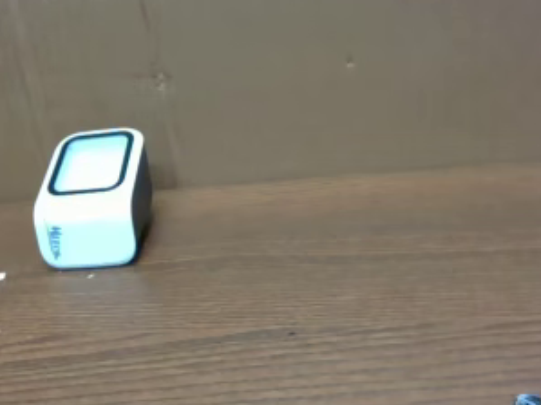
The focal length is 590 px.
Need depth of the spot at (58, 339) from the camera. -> ~16.4 inches
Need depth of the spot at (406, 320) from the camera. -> ~15.8 inches
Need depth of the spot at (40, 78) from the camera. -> ~23.9 inches
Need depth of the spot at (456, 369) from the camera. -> ~14.1 inches
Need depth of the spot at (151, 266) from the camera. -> ~19.7 inches
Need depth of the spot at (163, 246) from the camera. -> ~20.9 inches
